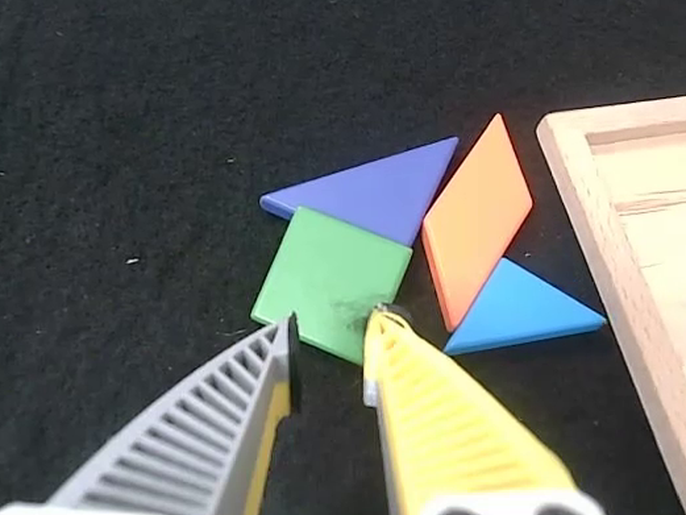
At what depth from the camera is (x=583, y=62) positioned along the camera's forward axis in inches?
8.19

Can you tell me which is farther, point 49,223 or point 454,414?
point 49,223

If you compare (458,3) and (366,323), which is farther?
(458,3)

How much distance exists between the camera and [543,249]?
182 mm

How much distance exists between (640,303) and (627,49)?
9.6cm

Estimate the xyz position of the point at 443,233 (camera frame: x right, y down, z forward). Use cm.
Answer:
(2.9, -0.7, 17.2)

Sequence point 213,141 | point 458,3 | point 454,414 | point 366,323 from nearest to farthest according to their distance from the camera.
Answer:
1. point 454,414
2. point 366,323
3. point 213,141
4. point 458,3

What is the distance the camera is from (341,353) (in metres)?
0.16

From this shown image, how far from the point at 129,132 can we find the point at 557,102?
0.465ft

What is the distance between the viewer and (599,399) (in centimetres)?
16.5

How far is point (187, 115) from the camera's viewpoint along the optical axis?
0.637 feet

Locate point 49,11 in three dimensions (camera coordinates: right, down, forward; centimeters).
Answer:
(-10.4, -8.8, 20.8)

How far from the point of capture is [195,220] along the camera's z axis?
180mm

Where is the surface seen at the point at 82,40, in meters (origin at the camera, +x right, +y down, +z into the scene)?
(-0.091, -0.076, 0.204)

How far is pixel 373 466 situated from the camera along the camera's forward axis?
0.16 meters

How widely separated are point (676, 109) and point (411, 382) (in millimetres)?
145

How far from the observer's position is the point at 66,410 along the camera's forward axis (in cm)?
15.8

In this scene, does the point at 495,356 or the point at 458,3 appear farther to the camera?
the point at 458,3

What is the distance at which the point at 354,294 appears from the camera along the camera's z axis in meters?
0.16

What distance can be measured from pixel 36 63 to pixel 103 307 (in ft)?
0.31

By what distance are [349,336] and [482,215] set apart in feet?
0.18

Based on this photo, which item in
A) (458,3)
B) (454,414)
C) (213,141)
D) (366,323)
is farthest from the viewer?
(458,3)

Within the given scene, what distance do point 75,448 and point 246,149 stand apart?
0.10m
